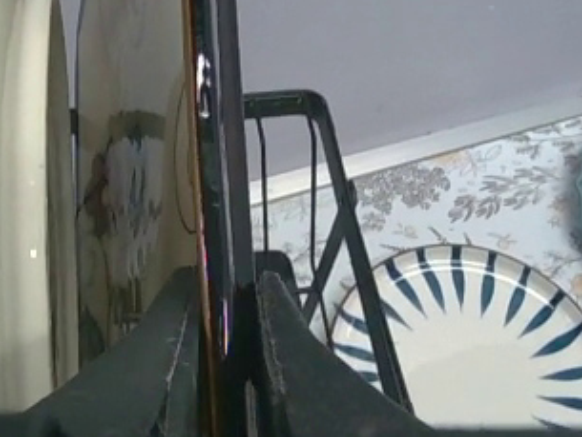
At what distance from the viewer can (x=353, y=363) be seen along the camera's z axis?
52.9 centimetres

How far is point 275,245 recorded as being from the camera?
579 mm

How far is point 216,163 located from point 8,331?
4.4cm

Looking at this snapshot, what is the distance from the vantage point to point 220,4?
5.26 inches

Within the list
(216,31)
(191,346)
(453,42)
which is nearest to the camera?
(191,346)

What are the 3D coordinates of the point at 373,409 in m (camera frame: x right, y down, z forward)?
(0.009, 0.020, 0.082)

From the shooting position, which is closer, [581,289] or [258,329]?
[258,329]

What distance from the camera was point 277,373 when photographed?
0.305ft

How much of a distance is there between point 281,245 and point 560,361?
216mm

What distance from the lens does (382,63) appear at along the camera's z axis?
543 mm

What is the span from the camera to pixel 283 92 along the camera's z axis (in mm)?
342

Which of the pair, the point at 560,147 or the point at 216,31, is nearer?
the point at 216,31

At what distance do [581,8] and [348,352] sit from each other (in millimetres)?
316

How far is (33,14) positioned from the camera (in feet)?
0.492

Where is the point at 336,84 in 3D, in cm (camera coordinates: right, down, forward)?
(3.2, -9.6, 54.2)

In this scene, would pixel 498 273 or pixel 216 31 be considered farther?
pixel 498 273

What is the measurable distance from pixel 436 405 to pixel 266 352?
44.7cm

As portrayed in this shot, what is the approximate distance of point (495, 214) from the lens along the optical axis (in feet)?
2.004

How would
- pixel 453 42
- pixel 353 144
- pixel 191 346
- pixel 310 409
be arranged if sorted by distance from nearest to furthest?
pixel 310 409 < pixel 191 346 < pixel 453 42 < pixel 353 144

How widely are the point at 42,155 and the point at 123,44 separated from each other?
6.5 cm

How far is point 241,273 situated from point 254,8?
1.162ft

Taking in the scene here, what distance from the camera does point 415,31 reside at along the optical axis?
52.7 cm

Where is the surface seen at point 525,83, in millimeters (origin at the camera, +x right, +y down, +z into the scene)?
(197, -115, 642)
